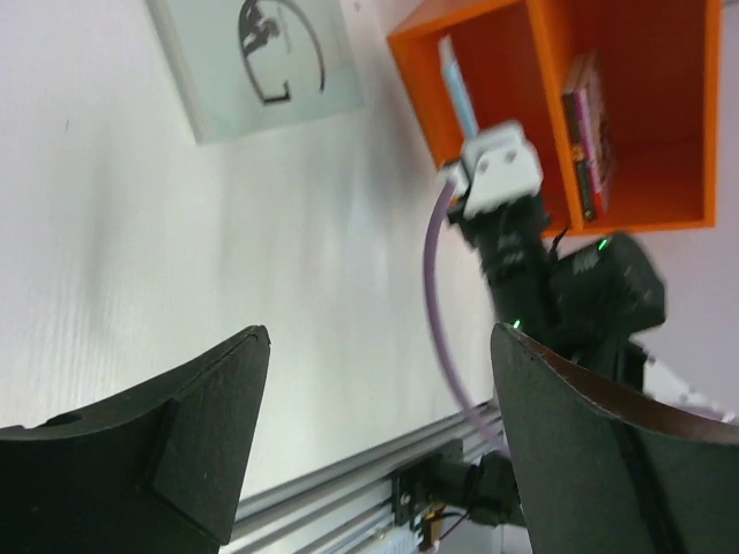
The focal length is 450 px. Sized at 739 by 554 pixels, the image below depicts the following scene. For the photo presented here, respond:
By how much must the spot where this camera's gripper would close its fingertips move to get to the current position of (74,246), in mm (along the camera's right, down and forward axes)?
(-188, -39, 129)

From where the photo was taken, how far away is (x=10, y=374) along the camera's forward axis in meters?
0.251

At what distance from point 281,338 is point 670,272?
673mm

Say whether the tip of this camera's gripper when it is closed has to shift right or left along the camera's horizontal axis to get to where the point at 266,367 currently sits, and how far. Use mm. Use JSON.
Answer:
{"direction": "left", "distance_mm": 36}

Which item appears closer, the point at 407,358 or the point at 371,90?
the point at 371,90

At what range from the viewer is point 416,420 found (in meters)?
0.628

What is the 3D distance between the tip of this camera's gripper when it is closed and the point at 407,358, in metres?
0.469

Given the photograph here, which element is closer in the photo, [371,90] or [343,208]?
[343,208]

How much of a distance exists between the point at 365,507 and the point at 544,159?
0.656m

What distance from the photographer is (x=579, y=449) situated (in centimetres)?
8.3

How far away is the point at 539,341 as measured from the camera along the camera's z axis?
1.162 feet

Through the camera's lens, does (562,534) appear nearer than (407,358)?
Yes

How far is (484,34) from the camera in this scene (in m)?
0.736

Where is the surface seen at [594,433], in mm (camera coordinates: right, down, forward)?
(38, 27, 77)

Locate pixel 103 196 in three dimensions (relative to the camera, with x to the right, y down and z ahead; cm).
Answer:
(-17.8, -5.3, 29.3)

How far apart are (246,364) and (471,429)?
2.391 feet

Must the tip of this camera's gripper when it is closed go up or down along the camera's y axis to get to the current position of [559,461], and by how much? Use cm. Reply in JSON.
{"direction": "down", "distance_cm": 1.9}

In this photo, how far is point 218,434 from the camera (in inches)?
4.09

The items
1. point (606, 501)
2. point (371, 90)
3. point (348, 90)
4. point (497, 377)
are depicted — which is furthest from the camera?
point (371, 90)

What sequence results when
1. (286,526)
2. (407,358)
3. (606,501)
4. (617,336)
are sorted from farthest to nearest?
(407,358)
(286,526)
(617,336)
(606,501)

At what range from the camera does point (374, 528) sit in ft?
1.774

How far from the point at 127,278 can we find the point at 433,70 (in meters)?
0.531

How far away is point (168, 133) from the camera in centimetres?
32.9

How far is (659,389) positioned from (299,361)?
12.46 inches

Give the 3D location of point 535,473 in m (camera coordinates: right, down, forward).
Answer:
(0.038, 0.047, 0.106)

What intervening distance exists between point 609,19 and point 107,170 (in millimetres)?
699

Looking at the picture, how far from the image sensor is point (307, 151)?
453mm
